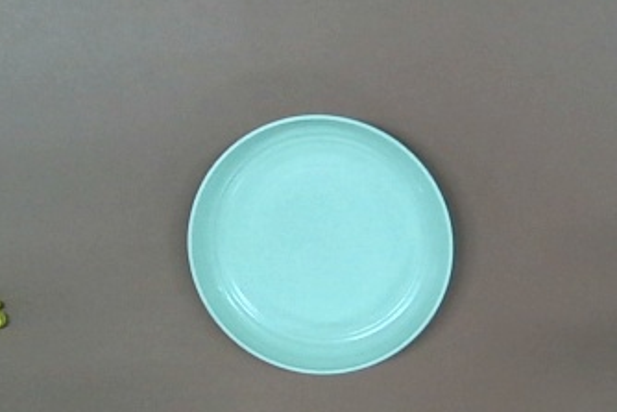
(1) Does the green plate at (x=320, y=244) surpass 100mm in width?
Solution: yes
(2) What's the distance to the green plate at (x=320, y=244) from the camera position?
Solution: 22in
